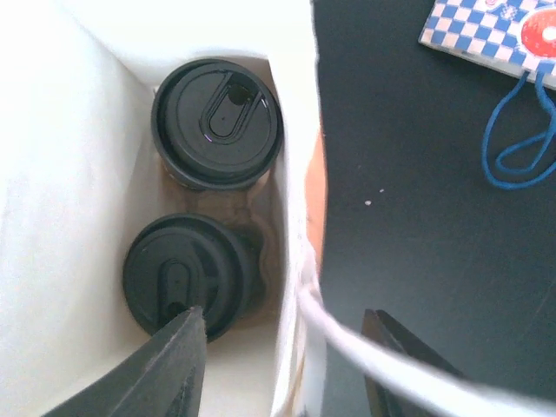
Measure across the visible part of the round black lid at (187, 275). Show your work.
Physical size ≈ 8.7 cm
Edges: (123, 268), (251, 283)
Size in pixels = √((251 - 123)² + (283 - 268)²) = 129 px
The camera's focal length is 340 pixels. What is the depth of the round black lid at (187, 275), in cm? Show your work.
Distance = focal length × physical size / size in pixels = 340 × 8.7 / 129 = 22.9 cm
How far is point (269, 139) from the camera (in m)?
0.221
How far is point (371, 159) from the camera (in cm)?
33.2
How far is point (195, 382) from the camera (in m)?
0.087
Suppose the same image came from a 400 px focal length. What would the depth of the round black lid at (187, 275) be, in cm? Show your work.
Distance = focal length × physical size / size in pixels = 400 × 8.7 / 129 = 27.0 cm
